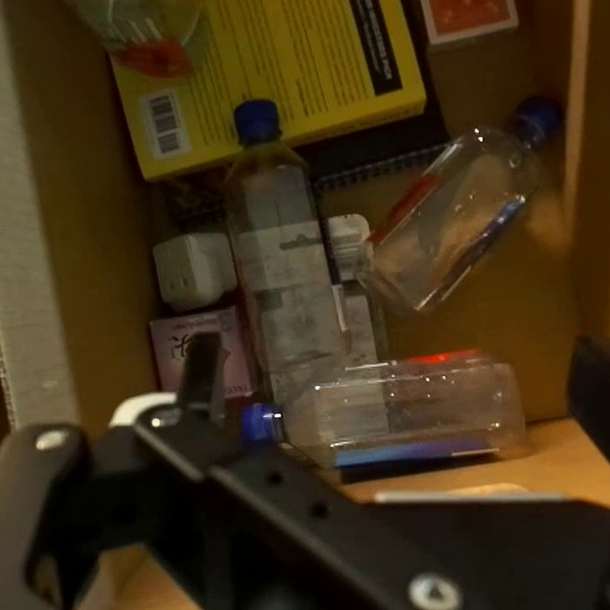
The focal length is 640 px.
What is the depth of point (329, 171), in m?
0.480
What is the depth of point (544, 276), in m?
0.478
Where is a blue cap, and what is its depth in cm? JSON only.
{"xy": [255, 114], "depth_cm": 44.5}
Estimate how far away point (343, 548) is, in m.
0.076
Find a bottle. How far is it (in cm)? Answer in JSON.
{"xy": [465, 200], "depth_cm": 45.5}
